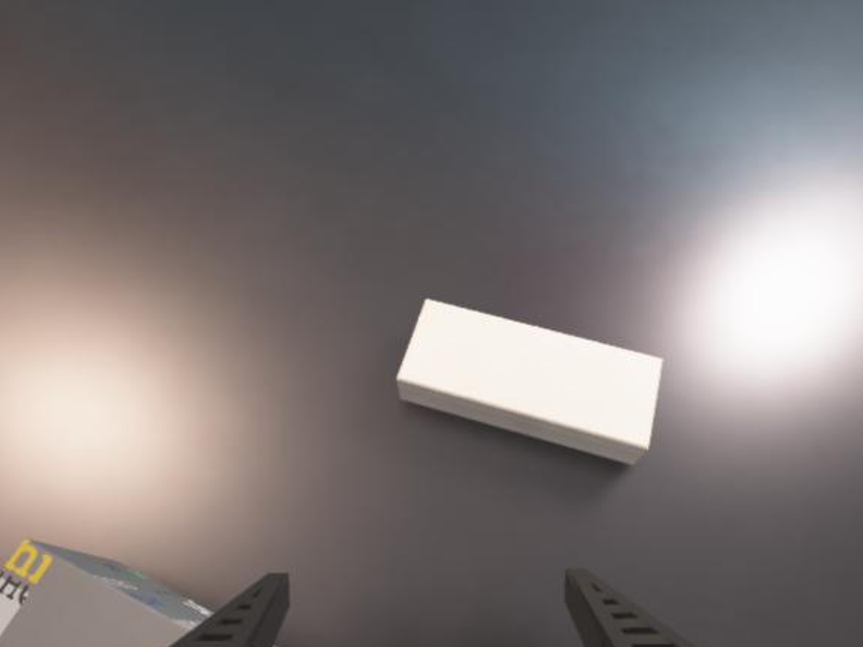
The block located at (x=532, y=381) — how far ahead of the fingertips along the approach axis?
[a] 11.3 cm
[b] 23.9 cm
a
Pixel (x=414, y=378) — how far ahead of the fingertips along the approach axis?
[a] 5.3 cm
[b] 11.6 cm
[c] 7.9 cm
b
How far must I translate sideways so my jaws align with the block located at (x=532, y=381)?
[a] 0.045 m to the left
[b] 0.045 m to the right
b
